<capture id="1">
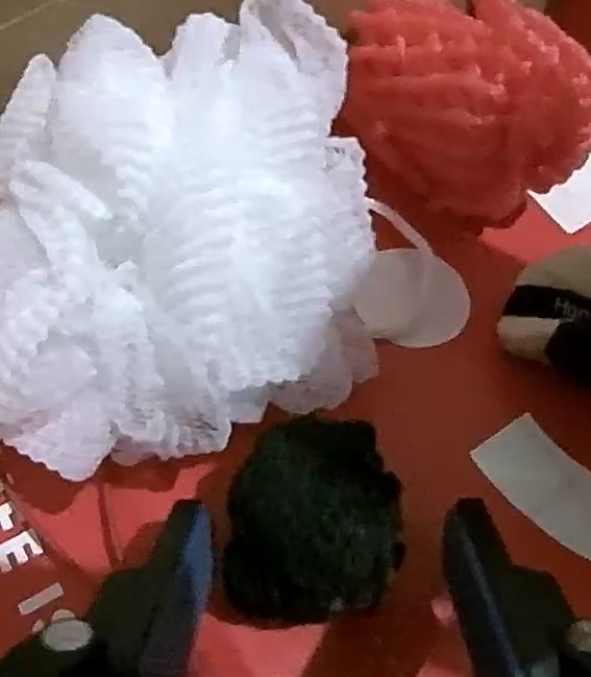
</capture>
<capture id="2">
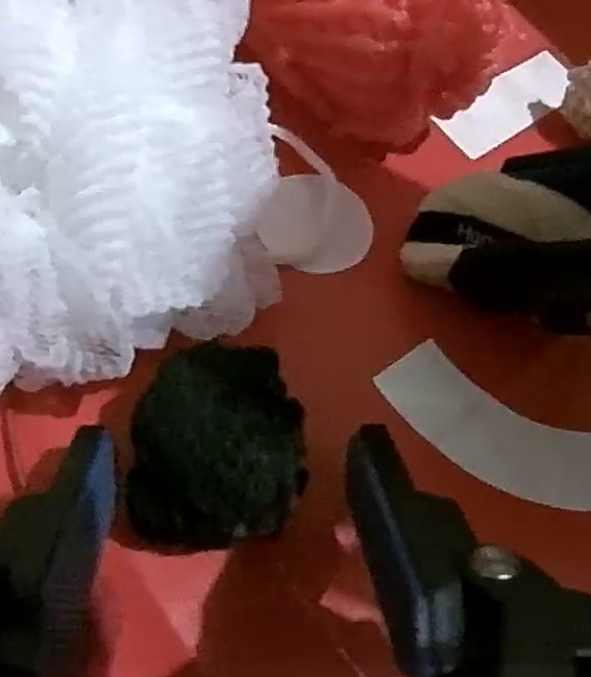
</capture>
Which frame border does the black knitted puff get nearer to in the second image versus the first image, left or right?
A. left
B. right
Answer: A. left
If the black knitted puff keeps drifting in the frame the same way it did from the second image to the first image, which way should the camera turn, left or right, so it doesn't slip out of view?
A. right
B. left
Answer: A. right
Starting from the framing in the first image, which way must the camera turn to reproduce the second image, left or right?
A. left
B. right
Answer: B. right
